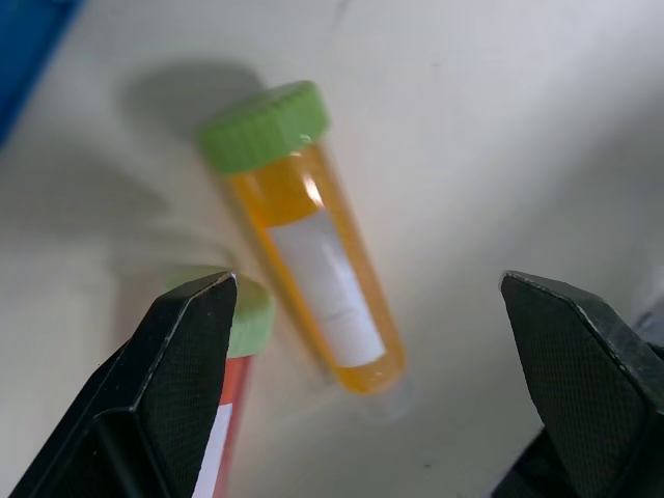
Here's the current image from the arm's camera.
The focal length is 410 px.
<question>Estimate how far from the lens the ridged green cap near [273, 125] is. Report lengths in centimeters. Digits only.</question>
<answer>10.3</answer>
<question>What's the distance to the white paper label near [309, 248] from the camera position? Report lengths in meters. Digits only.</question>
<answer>0.119</answer>
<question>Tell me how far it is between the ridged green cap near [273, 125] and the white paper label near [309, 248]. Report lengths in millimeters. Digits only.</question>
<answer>36</answer>
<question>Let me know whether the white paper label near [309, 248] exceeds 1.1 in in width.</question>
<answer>No.</answer>
